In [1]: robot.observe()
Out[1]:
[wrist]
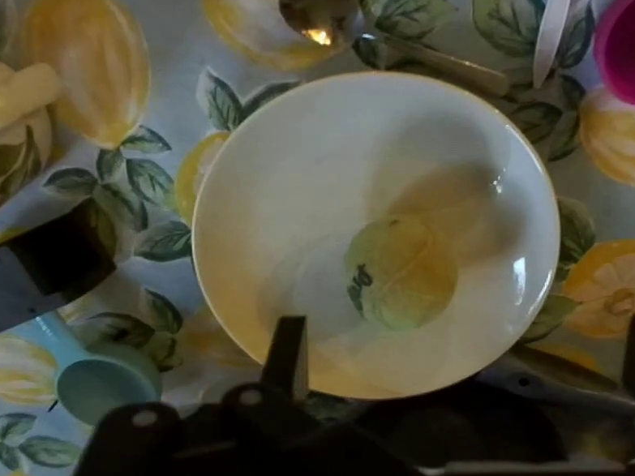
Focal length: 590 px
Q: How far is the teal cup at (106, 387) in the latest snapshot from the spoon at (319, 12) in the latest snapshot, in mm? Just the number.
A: 284
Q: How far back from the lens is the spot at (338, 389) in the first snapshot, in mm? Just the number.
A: 393
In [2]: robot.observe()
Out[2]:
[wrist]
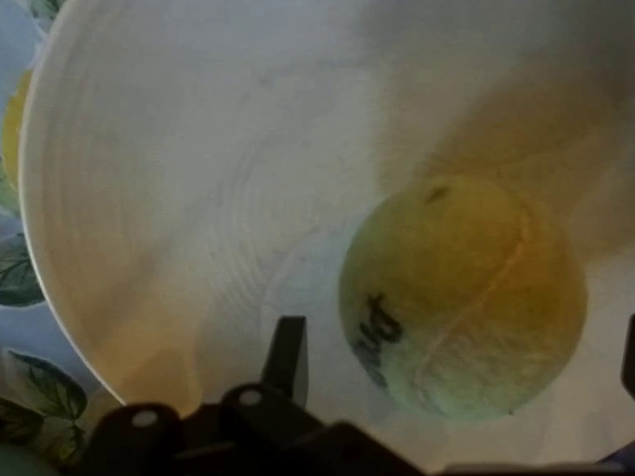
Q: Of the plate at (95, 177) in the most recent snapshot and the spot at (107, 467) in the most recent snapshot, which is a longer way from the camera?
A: plate at (95, 177) in the most recent snapshot
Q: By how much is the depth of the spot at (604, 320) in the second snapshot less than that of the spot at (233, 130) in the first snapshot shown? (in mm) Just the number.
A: 156
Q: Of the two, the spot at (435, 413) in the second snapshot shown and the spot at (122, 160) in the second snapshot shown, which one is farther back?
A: spot at (122, 160) in the second snapshot shown
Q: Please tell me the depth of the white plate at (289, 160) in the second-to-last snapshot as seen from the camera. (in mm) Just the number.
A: 345
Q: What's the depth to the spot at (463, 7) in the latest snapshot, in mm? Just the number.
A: 153
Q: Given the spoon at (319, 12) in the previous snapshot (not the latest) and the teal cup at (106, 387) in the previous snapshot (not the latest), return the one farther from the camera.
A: teal cup
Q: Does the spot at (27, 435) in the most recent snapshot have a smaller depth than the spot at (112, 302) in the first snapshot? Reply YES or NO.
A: YES
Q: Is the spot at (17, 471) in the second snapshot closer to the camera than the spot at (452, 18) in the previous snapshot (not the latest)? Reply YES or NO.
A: YES
